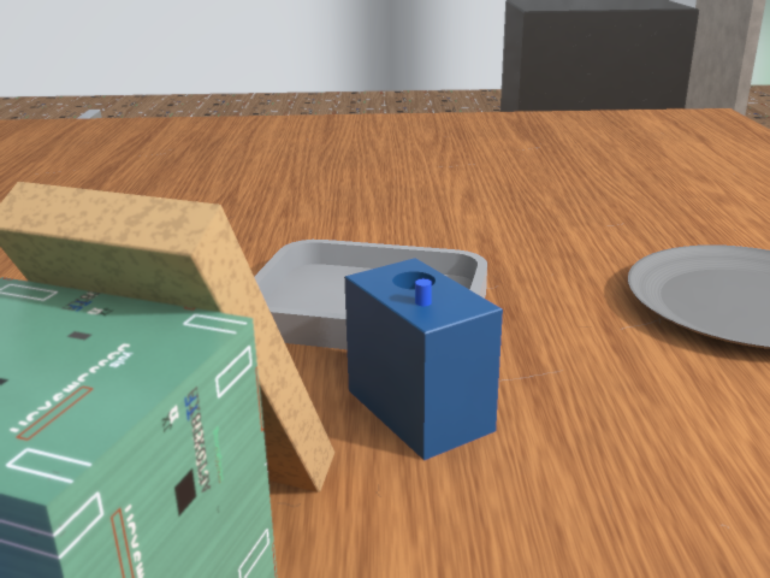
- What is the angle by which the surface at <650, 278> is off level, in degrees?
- 20 deg
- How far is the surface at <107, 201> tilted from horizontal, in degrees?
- 27 deg
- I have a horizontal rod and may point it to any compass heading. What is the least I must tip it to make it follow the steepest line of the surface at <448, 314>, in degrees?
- 0 deg
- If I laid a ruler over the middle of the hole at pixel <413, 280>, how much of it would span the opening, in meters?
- 0.02 m
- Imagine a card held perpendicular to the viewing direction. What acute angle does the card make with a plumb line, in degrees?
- 25 deg
